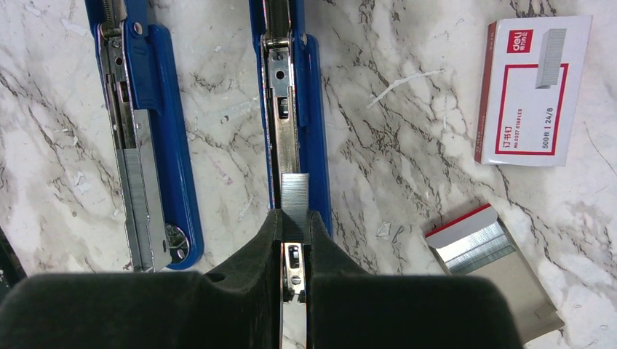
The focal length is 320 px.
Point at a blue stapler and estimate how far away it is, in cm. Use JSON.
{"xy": [132, 41], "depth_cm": 16.2}
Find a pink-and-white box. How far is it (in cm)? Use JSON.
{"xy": [536, 46], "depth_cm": 14.4}
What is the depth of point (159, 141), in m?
0.189
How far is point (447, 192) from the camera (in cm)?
17.6
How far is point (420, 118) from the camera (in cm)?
17.0
